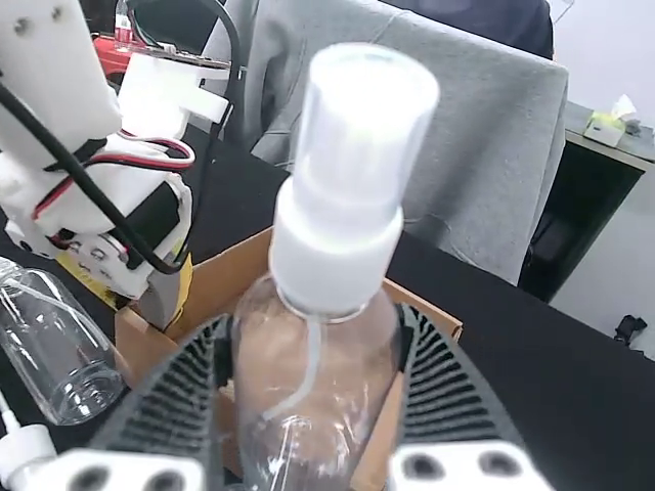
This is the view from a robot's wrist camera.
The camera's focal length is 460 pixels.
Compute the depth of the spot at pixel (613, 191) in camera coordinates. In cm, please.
94.8 centimetres
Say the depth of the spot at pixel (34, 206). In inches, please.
6.0 inches
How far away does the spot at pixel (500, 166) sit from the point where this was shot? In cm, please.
46.4 centimetres
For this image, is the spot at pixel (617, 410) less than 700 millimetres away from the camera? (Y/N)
Y
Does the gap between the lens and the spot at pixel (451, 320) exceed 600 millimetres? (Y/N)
N
